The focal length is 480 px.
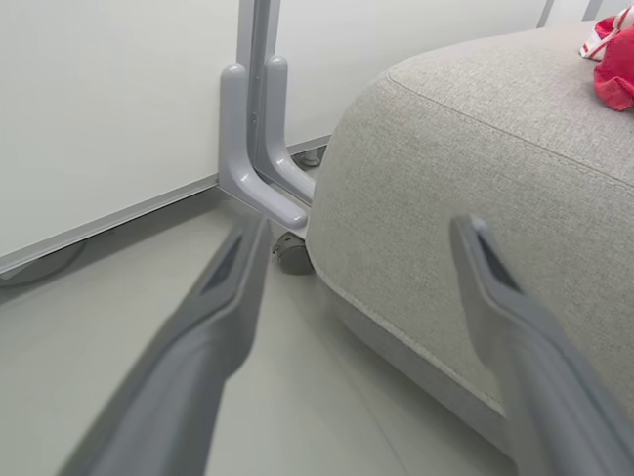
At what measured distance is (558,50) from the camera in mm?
448

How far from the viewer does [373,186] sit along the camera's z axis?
0.41 metres

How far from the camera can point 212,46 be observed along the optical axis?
0.58 m

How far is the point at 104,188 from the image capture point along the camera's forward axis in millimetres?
582

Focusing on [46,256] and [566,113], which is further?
[46,256]

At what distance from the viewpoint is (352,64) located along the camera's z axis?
0.81 metres

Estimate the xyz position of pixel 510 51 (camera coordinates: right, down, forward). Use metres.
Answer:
(0.189, -0.183, 0.435)

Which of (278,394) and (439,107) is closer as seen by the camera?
(439,107)

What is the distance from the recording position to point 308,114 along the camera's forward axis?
799 mm

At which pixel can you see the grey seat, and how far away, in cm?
(629, 267), 28.7 cm

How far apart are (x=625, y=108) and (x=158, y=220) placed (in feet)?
2.04

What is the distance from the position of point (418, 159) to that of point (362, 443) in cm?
30.1

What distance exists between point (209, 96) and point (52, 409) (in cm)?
38.6

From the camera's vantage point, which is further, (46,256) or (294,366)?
(46,256)

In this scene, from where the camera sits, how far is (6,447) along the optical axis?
0.47m

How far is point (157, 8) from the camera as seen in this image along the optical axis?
1.664 ft

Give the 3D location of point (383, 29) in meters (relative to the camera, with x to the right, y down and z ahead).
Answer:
(0.118, -0.372, 0.814)

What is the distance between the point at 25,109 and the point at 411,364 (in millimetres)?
444

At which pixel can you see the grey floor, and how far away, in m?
(338,461), 0.486 m
